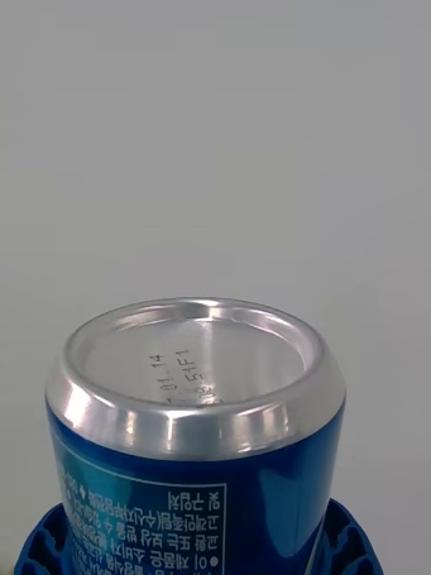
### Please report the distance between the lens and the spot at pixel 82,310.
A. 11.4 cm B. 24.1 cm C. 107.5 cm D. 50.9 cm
B

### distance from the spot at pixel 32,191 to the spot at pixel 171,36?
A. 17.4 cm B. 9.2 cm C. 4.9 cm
B

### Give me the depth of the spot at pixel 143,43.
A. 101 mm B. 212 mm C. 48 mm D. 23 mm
B

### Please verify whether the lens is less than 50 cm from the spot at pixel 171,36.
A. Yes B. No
A

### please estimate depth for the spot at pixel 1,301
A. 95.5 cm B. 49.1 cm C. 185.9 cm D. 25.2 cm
D

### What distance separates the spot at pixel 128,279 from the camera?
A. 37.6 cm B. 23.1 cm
B

